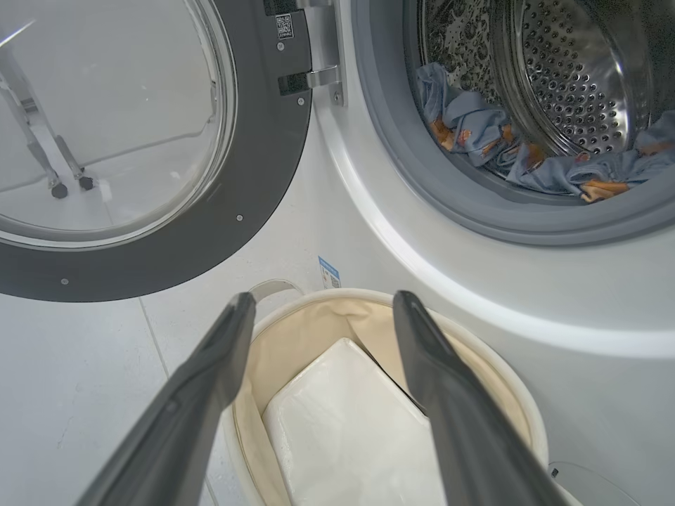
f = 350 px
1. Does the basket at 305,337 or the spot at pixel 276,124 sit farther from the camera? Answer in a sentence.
Of the pair the basket at 305,337 and the spot at pixel 276,124, the one farther out is the basket at 305,337.
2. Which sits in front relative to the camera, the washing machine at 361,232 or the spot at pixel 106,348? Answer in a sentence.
In the depth comparison of the washing machine at 361,232 and the spot at pixel 106,348, the closer one is the washing machine at 361,232.
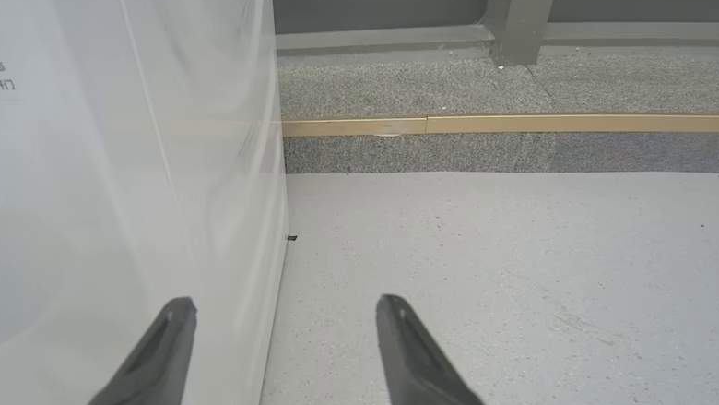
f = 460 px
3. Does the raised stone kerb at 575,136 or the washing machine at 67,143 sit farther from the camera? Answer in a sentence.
Of the pair the raised stone kerb at 575,136 and the washing machine at 67,143, the one farther out is the raised stone kerb.
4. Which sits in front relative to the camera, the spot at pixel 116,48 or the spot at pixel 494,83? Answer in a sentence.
In the depth comparison of the spot at pixel 116,48 and the spot at pixel 494,83, the closer one is the spot at pixel 116,48.
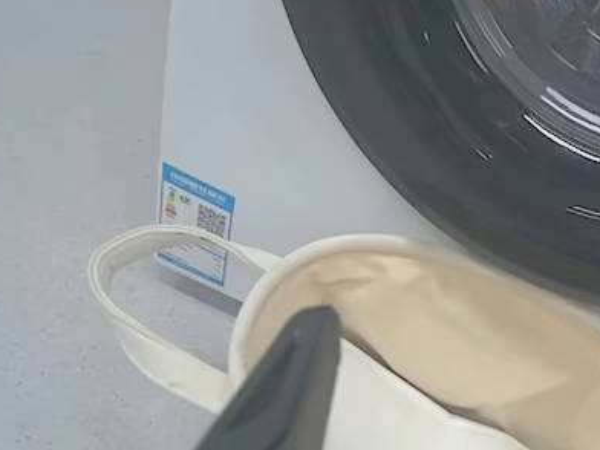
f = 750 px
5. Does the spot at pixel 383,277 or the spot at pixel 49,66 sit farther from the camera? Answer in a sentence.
Of the pair the spot at pixel 383,277 and the spot at pixel 49,66, the one farther out is the spot at pixel 49,66.
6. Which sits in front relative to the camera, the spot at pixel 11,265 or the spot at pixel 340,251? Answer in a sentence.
In the depth comparison of the spot at pixel 11,265 and the spot at pixel 340,251, the closer one is the spot at pixel 340,251.
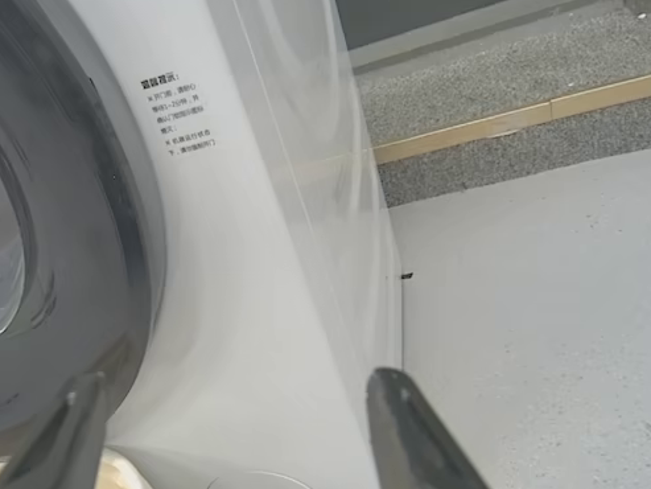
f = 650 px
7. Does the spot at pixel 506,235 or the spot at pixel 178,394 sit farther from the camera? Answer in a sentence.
Of the pair the spot at pixel 506,235 and the spot at pixel 178,394, the one farther out is the spot at pixel 506,235.
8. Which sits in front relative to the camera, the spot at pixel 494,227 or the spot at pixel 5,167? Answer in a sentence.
In the depth comparison of the spot at pixel 494,227 and the spot at pixel 5,167, the closer one is the spot at pixel 5,167.
